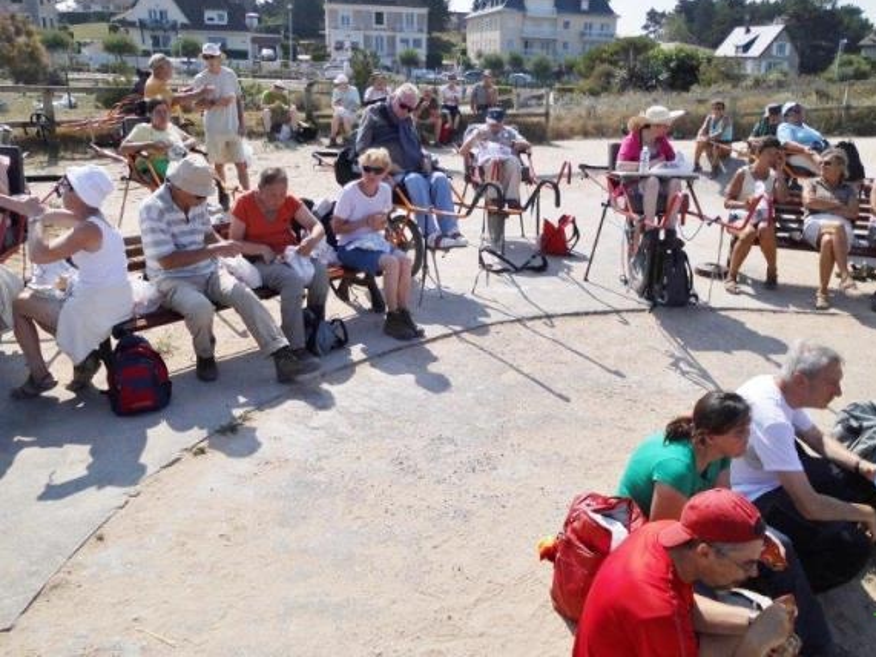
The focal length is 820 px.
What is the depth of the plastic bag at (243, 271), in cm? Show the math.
Opposite edges: (222, 257), (260, 287)
Actual size: about 30.7 cm
Apparent size = sqrt((260 - 222)^2 + (287 - 257)^2) = 48 px
Distance = focal length * actual size / apparent size = 820 * 30.7 / 48 = 524.5 cm
